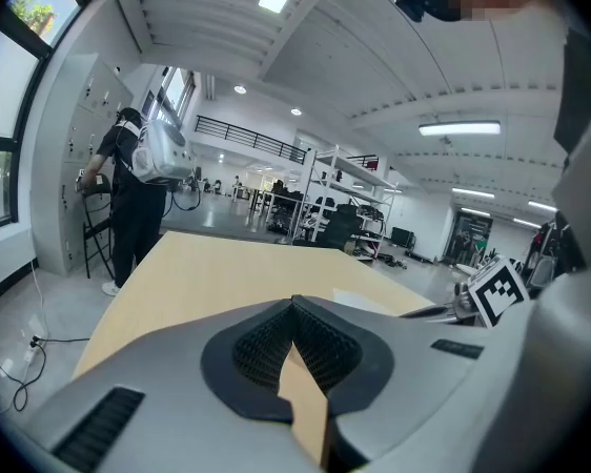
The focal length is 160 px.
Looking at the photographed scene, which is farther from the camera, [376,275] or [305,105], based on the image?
[305,105]

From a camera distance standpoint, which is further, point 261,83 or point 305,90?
point 305,90

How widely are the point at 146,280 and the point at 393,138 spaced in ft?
13.34

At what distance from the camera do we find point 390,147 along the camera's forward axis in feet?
10.40

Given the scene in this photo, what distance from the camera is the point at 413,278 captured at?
3189 mm

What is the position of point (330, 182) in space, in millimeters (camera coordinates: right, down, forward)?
(540, -817, 2296)

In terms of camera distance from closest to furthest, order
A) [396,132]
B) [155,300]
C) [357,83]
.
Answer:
[155,300] < [357,83] < [396,132]

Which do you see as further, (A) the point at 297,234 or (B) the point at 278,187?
(B) the point at 278,187

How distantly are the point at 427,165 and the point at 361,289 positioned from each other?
4610 mm

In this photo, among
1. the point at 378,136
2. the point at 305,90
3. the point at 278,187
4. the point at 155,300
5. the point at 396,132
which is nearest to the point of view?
the point at 155,300

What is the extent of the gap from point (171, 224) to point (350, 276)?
7.981ft

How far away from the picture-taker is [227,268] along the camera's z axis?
1.563ft

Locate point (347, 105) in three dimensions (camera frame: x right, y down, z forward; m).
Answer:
(0.916, -2.214, 2.141)

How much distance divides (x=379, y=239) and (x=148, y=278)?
12.074 feet

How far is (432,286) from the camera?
2.92 metres

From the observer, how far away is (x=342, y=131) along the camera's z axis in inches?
109.17

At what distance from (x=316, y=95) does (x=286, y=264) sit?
111.94 inches

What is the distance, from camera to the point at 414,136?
2.34 metres

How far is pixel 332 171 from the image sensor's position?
2.29 m

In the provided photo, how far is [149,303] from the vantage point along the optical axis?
0.24 m

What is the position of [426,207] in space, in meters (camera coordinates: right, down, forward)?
(4.600, -0.930, 4.653)

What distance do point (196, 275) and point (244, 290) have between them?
0.14m

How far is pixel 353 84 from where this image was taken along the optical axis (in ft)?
5.24
